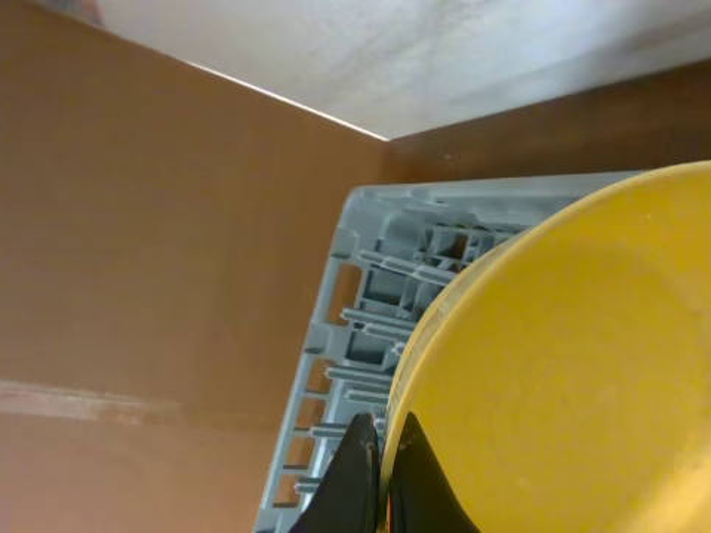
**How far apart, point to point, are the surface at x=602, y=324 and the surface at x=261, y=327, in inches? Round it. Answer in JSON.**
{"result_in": 21}

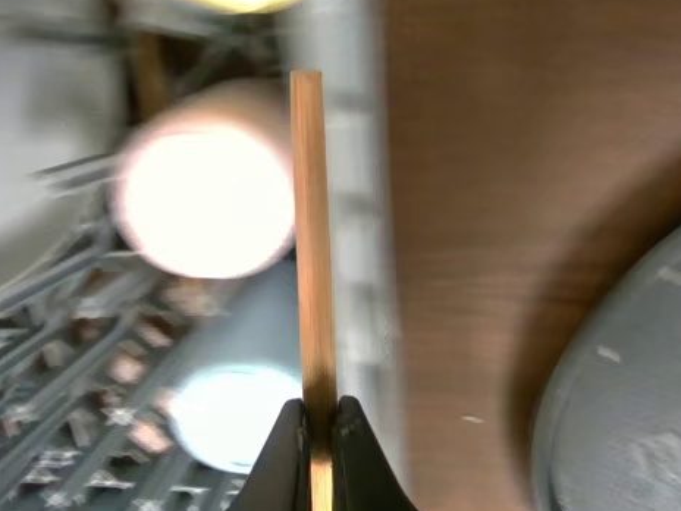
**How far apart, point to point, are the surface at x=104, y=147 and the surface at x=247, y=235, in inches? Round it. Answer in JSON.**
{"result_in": 5}

